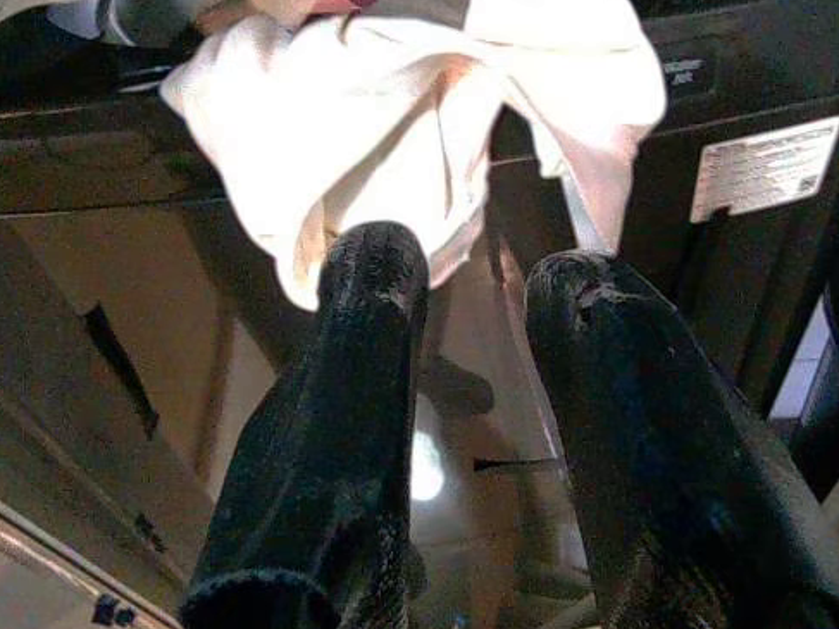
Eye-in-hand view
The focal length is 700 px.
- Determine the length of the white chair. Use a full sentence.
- I don't see any white chair in this image.
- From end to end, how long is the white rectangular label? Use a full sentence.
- The estimate for the length of the white rectangular label is 61 mm.
